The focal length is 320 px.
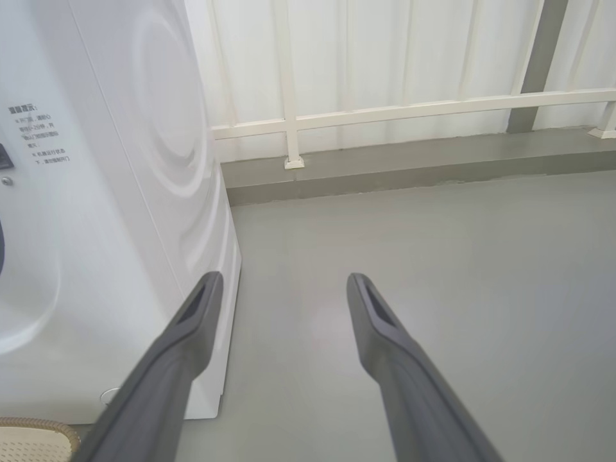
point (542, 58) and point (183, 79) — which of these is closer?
point (183, 79)

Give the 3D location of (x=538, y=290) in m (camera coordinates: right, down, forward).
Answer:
(0.488, 0.127, 0.706)

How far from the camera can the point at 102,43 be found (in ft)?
0.858

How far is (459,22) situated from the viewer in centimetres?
105.2

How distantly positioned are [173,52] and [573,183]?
121.4 cm

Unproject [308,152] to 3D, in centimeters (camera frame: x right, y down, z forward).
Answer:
(-0.2, -31.5, 130.9)

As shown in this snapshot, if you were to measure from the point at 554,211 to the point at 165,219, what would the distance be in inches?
41.46

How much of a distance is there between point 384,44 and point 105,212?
3.551ft

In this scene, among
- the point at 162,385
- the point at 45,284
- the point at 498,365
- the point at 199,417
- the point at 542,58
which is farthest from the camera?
the point at 542,58

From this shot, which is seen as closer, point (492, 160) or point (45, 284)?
point (45, 284)

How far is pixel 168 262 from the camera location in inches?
13.90

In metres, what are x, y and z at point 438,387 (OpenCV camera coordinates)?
(0.028, 0.033, 0.068)

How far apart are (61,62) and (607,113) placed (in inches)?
61.46

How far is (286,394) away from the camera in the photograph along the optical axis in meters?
0.526

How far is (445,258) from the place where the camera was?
816 millimetres

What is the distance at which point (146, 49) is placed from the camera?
0.348 m

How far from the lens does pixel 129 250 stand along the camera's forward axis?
284 mm

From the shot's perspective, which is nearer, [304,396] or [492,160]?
[304,396]

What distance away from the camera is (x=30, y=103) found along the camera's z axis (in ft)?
0.693

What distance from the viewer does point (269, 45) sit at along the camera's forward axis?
3.443ft

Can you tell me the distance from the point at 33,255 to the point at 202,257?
0.223 metres

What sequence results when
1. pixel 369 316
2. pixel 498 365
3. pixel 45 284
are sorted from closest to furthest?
pixel 369 316 → pixel 45 284 → pixel 498 365

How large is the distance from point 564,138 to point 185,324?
5.015 feet
